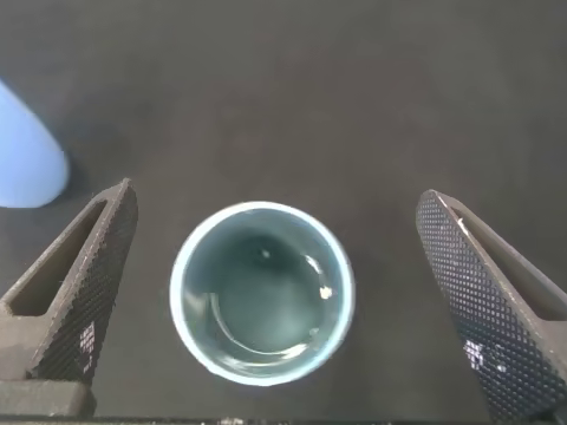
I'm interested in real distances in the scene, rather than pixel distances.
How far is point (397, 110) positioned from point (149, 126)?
18.1 cm

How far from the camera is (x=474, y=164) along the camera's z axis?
0.271 meters

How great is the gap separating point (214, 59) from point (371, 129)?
0.430ft

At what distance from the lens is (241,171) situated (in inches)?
10.60

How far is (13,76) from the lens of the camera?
29.6 cm

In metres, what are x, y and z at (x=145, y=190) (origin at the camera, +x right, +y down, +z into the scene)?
(-0.098, -0.016, 0.266)

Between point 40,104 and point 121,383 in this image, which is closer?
point 121,383

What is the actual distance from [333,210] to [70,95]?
223 mm

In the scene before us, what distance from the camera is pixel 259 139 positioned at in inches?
10.86

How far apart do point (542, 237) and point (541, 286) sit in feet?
0.650

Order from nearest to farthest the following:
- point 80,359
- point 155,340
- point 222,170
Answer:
point 80,359 → point 155,340 → point 222,170

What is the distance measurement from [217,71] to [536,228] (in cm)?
24.6

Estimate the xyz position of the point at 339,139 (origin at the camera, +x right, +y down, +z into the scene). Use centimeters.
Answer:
(3.9, -5.1, 27.6)

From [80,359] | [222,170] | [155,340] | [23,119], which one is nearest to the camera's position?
[80,359]

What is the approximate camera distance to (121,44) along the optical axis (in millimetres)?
302

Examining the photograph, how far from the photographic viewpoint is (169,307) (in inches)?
9.61

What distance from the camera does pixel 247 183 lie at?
26.7cm

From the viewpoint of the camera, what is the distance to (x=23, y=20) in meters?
0.312

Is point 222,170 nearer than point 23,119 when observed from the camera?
No

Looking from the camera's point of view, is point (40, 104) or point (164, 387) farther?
point (40, 104)

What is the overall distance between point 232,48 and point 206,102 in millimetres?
50

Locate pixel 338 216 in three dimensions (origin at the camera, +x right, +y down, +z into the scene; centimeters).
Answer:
(3.6, 0.3, 26.1)

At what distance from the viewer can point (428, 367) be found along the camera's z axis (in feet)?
0.778
